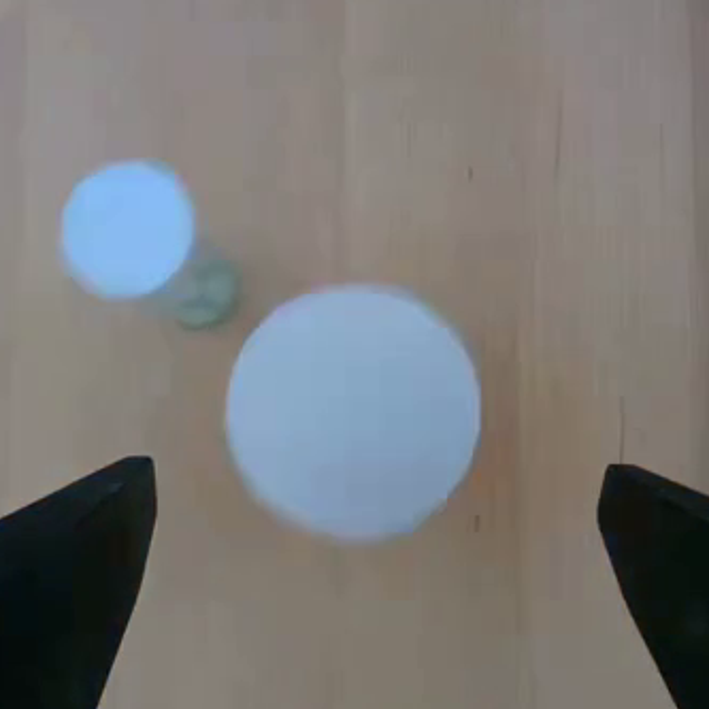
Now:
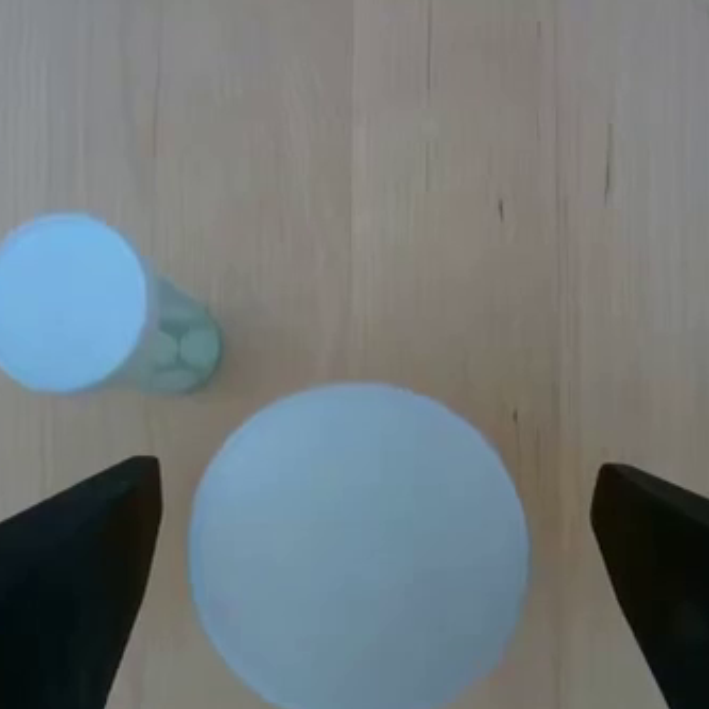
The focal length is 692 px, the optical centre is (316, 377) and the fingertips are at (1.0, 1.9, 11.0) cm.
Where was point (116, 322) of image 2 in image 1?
[168, 248]
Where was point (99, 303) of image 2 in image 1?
[155, 233]
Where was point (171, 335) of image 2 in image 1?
[196, 277]
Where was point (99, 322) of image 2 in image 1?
[155, 248]
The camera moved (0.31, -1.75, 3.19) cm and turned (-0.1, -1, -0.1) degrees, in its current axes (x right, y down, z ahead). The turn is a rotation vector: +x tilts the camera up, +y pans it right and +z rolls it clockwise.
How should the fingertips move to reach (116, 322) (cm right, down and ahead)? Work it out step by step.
In image 1: (168, 248)
Lens distortion: small
Without the rotation = (168, 248) rotated by (0.1, 1, 0.1) degrees = (181, 247)
Shift in y = 247 − 322 = -75 px
Pixels from centre = 247 − 377 = -130 px
Depth = (focal length × move down − pixels from centre × move ahead) / shift = (692 × (-1.75) − (-130) × 3.19) / (-75) = (-1211 − (-414.7)) / (-75) = -796.3 / (-75) = 10.6 cm
Right of the camera = (x − centre x) × depth / focal length = (116 − 316) × 10.6 / 692 = -3.1 cm
Down from the camera = (y − centre y) × depth / focal length = (322 − 377) × 10.6 / 692 = -0.8 cm
From the fingertips = (right, down, depth) − fingertips = (-3.1, -0.8, 10.6) − (1.0, 1.9, 11.0) = (-4.1, -2.7, -0.4) cm
Between the fingers? no
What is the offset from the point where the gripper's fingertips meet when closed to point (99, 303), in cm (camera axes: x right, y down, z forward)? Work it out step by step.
In image 1: (155, 233)
Lens distortion: small
Without the rotation = (155, 233) rotated by (0.1, 1, 0.1) degrees = (168, 232)
Shift in y = 232 − 303 = -71 px
Pixels from centre = 232 − 377 = -145 px
Depth = (focal length × move down − pixels from centre × move ahead) / shift = (692 × (-1.75) − (-145) × 3.19) / (-71) = (-1211 − (-462.55)) / (-71) = -748.45 / (-71) = 10.5 cm
Right of the camera = (x − centre x) × depth / focal length = (99 − 316) × 10.5 / 692 = -3.3 cm
Down from the camera = (y − centre y) × depth / focal length = (303 − 377) × 10.5 / 692 = -1.1 cm
From the fingertips = (right, down, depth) − fingertips = (-3.3, -1.1, 10.5) − (1.0, 1.9, 11.0) = (-4.3, -3.0, -0.5) cm
Between the fingers? no
